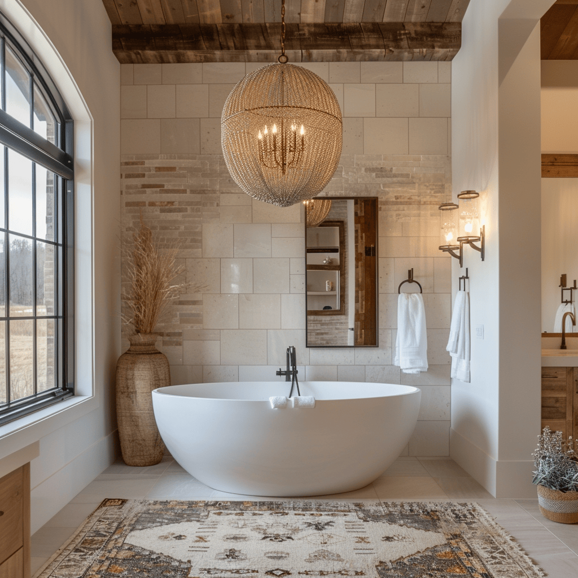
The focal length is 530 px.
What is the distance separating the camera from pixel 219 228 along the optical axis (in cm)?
443

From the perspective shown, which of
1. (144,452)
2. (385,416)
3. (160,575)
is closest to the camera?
(160,575)

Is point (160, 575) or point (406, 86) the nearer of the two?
point (160, 575)

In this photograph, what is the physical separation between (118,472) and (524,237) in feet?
10.7

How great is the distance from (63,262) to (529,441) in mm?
3294

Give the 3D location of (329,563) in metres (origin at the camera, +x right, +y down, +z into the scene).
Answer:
(0.19, 1.31, 2.54)

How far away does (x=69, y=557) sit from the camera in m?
2.59

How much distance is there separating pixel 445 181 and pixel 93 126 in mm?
2777

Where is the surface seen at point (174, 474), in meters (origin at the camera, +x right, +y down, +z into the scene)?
(-0.82, 1.34, 3.85)

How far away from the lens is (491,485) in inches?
136

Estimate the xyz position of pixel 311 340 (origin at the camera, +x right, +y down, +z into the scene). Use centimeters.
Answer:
(19, 42, 439)

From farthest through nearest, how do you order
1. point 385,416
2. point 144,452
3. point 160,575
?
point 144,452 > point 385,416 > point 160,575

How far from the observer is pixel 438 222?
14.6 feet

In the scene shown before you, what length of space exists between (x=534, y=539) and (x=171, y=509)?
6.66 ft

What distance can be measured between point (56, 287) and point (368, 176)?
2.56 m

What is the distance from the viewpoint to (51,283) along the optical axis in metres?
3.50

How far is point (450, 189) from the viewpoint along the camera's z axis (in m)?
4.46

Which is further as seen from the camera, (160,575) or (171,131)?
(171,131)

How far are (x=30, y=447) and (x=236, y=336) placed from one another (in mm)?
2678

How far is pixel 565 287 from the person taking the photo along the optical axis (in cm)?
425

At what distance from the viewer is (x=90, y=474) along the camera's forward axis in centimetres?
371

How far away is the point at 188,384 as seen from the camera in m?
4.29

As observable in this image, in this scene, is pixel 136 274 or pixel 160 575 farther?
pixel 136 274
